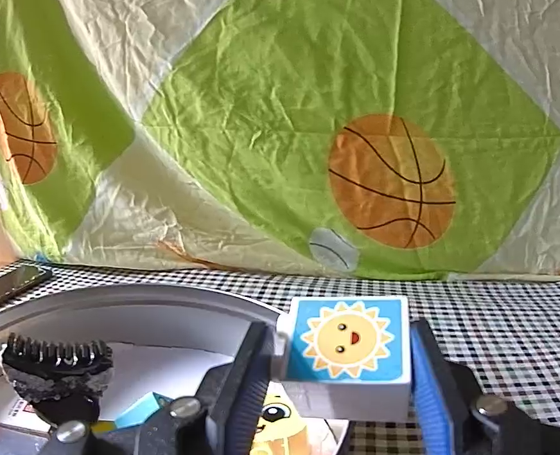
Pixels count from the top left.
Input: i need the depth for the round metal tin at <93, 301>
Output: 0.29 m
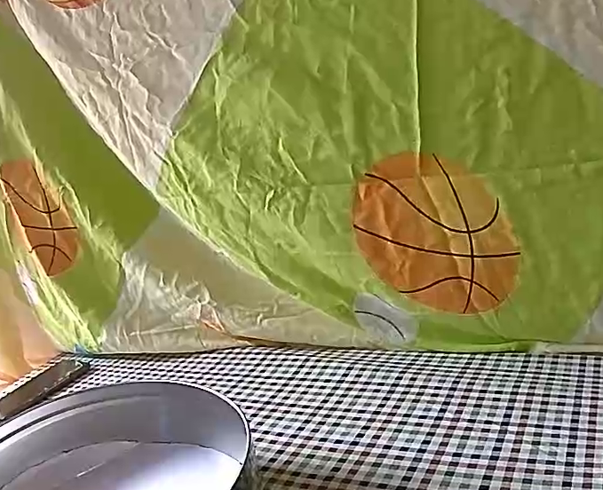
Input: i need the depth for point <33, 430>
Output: 0.42 m
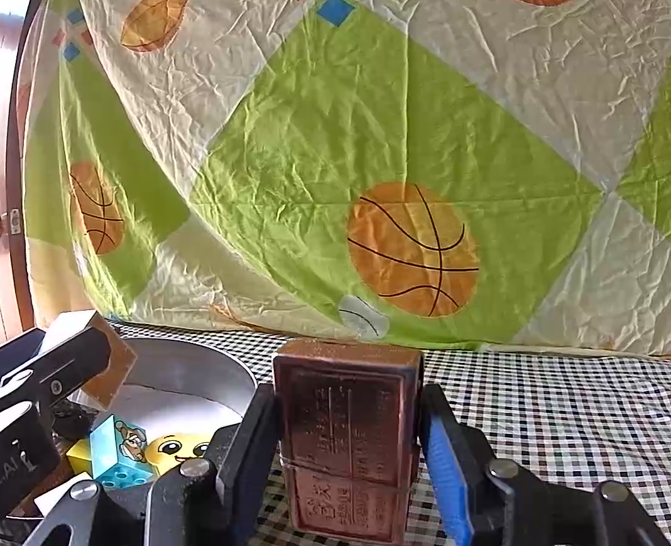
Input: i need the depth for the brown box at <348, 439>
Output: 0.11 m
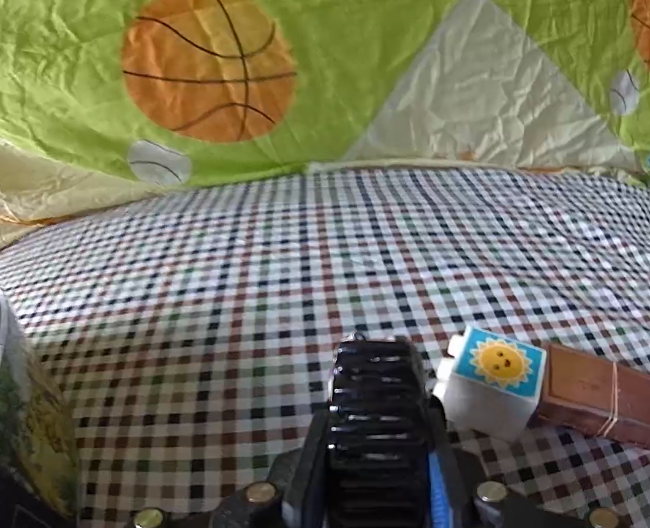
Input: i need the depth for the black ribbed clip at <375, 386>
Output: 0.10 m
